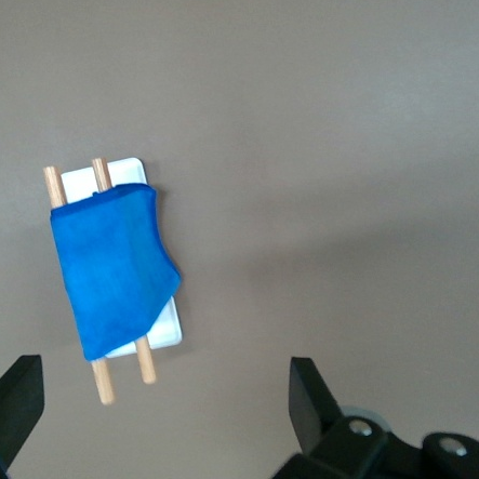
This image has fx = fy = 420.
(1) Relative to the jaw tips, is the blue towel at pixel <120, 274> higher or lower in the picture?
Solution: Higher
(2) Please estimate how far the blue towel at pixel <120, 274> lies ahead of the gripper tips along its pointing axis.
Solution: Around 25.5cm
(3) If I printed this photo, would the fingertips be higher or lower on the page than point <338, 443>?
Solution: Higher
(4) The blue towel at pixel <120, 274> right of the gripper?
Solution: No
